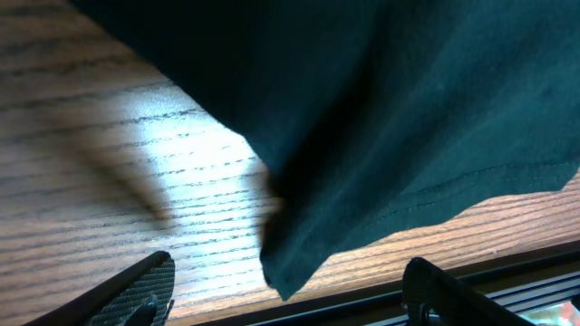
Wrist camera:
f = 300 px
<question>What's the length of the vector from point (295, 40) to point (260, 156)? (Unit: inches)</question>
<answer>1.3</answer>
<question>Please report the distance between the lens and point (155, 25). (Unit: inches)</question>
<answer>2.4</answer>
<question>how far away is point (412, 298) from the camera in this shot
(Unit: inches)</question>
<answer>3.5</answer>
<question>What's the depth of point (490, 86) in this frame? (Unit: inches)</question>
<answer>3.4</answer>
